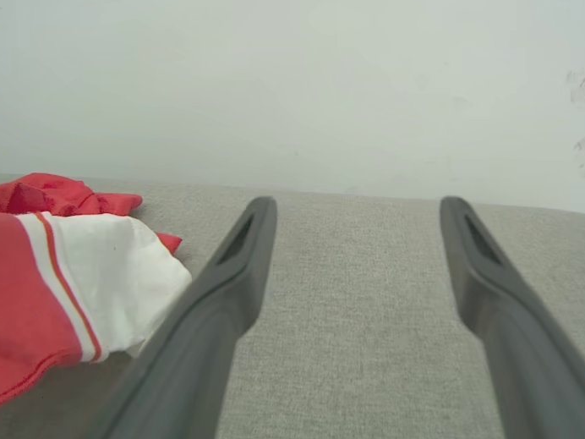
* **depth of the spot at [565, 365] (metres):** 0.06
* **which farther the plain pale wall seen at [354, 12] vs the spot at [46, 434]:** plain pale wall seen at [354, 12]
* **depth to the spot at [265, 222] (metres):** 0.10
